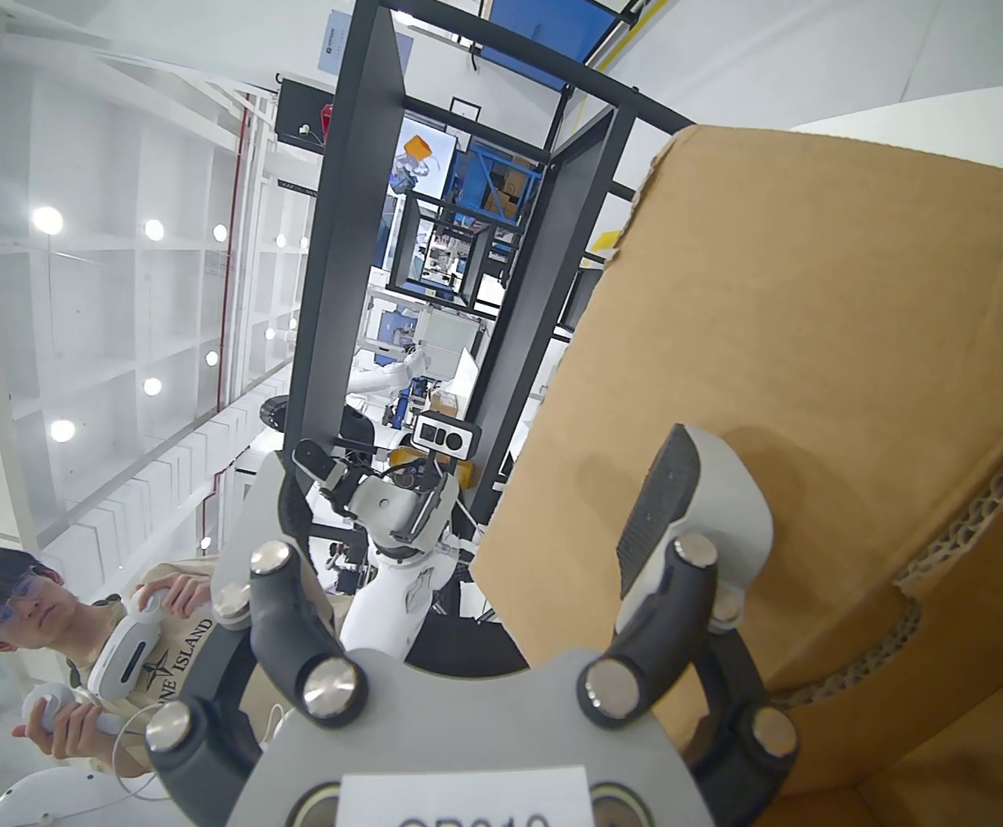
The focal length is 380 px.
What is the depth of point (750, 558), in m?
0.076
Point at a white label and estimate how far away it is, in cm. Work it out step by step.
Position in the image: (465, 798)
Edges: (340, 796), (589, 796)
Span in the image = 589 - 340 = 249 px
True span ≈ 3.1 cm
Distance = focal length · true span / span in the image = 380 · 3.1 / 249 = 4.7 cm
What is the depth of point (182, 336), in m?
4.344
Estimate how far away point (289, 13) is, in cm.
254.9
